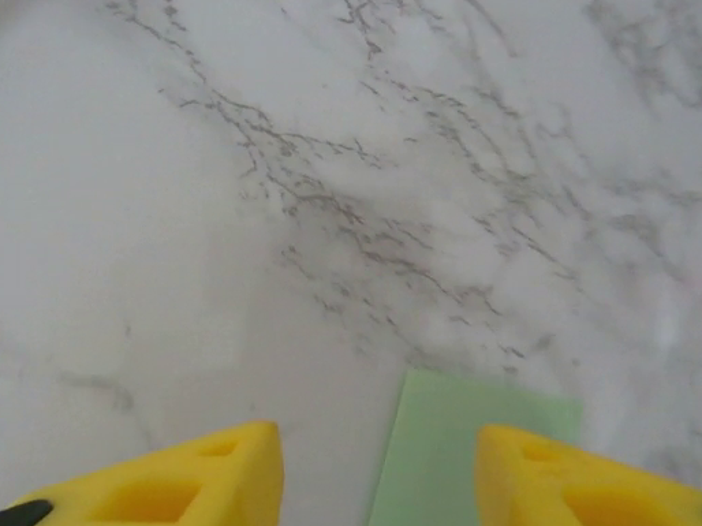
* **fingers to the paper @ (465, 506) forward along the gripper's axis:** 6.4 centimetres
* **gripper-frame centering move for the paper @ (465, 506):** 3.2 centimetres to the right, 9.6 centimetres down
